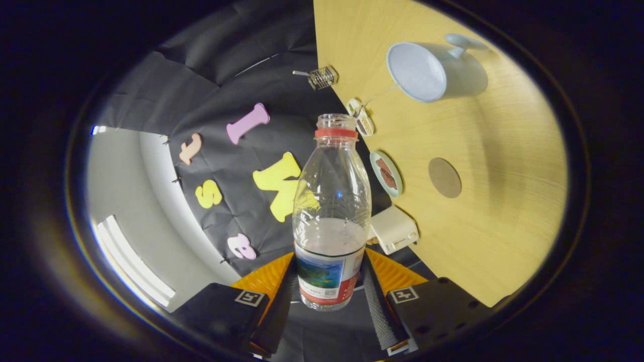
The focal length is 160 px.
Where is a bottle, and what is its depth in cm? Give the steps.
Location: (332, 204)
Endpoints: (293, 212), (371, 212)
Apparent span = 371 - 293 = 78 px
Physical span ≈ 5.5 cm
Depth = focal length × physical span / apparent span = 160 × 5.5 / 78 = 11.3 cm
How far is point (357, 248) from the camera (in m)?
0.11
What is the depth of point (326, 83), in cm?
52.9
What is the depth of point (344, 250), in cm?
10.5
